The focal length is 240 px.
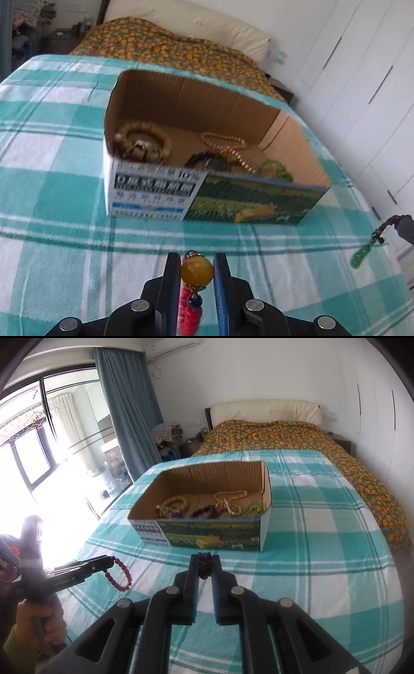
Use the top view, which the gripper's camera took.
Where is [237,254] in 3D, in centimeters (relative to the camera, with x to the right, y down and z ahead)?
(3.7, 10.1, 26.0)

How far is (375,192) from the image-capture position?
5.519 feet

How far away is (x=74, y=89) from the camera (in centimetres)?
40.6

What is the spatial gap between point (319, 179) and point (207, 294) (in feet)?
0.760

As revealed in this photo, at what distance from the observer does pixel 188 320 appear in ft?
0.361

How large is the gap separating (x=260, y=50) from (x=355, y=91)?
107.9 cm

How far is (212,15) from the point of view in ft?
6.510

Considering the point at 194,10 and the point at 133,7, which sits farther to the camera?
the point at 194,10

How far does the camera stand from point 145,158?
0.966ft

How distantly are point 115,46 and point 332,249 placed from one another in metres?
1.923

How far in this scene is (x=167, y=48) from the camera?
1.805 metres

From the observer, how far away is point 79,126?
32.6cm

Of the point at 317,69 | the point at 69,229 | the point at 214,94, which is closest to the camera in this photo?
the point at 69,229

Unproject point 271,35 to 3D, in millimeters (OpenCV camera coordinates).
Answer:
(753, -1560, 2362)

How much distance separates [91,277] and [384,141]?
2243 millimetres

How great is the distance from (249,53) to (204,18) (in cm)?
60.8

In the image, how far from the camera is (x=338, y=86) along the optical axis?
216.7 cm

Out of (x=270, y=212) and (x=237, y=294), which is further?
(x=270, y=212)

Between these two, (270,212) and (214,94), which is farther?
(214,94)

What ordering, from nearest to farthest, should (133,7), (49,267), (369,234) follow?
(49,267) → (369,234) → (133,7)

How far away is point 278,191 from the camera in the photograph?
261 mm

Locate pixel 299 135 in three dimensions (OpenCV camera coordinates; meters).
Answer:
(0.159, -0.060, 0.385)

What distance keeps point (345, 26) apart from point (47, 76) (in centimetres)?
291.8
